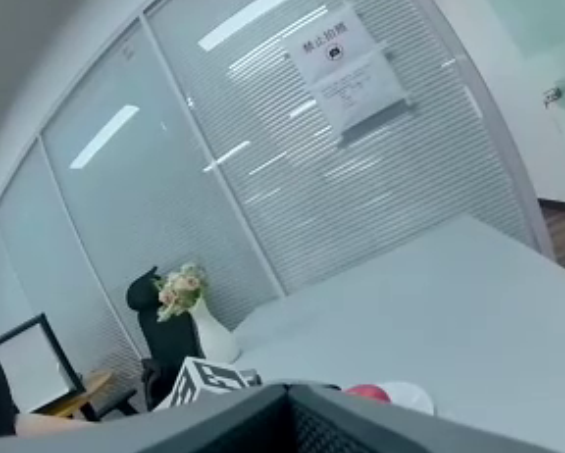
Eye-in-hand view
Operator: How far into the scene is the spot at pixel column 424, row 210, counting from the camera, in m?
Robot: 1.094 m
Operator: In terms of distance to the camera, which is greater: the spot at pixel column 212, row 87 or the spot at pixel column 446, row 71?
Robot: The spot at pixel column 212, row 87
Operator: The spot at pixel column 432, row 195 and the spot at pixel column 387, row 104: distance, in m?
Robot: 0.393 m
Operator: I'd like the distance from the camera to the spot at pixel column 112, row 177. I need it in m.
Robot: 1.538 m
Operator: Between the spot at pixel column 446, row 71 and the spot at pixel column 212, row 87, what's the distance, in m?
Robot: 0.986 m
